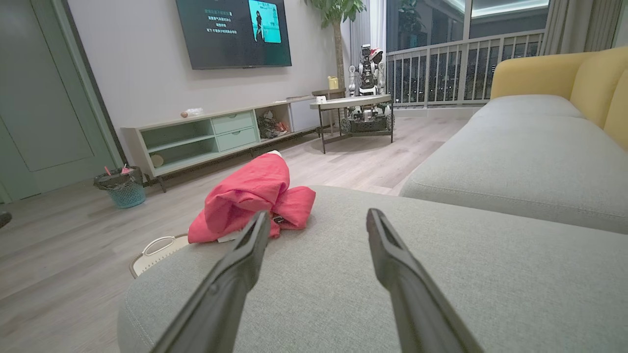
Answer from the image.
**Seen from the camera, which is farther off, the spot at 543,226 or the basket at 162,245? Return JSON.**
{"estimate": "basket at 162,245"}

